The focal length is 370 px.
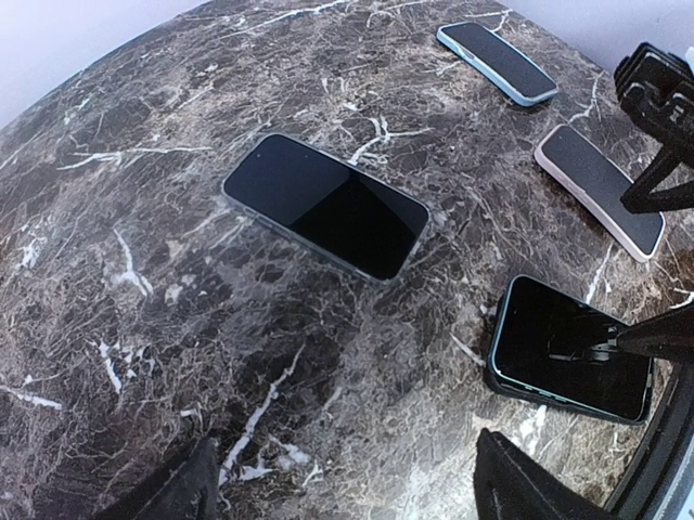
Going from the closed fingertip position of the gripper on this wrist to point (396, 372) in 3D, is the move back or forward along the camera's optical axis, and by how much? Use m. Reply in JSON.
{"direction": "forward", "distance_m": 0.132}

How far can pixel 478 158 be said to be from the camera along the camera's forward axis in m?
0.302

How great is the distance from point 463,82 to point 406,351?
288mm

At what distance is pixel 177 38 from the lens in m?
0.382

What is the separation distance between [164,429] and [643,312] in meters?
0.380

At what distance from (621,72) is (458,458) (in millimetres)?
220

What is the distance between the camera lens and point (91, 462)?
18.7 cm

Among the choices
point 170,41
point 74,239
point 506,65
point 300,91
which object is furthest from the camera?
point 170,41

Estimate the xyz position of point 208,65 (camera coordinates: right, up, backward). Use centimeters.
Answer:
(-14.2, 21.5, -35.2)

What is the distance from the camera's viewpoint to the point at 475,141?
311mm

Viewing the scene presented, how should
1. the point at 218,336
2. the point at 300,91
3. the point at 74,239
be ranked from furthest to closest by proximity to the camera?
1. the point at 300,91
2. the point at 74,239
3. the point at 218,336

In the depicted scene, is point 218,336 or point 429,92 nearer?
point 218,336

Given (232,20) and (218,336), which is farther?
(232,20)

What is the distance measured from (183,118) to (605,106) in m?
0.490

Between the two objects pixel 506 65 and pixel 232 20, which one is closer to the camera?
pixel 506 65

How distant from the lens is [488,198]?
0.284m

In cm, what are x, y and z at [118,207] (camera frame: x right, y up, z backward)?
(-18.3, 4.5, -27.1)

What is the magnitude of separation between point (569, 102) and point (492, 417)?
1.197 feet

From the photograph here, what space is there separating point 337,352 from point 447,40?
1.221 feet

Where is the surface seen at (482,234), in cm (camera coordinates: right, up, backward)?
(10.9, 2.1, -26.8)

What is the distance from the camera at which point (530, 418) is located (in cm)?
21.0

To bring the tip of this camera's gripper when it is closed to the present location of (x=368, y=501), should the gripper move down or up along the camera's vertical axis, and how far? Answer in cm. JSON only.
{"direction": "down", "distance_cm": 8.8}

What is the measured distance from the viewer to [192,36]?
15.08 inches

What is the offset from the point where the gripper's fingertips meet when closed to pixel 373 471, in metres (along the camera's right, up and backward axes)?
(0.019, -0.071, -0.105)

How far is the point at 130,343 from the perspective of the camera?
0.736 feet

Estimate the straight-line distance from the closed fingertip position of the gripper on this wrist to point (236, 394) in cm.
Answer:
14.1

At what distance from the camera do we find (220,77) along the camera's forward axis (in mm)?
342
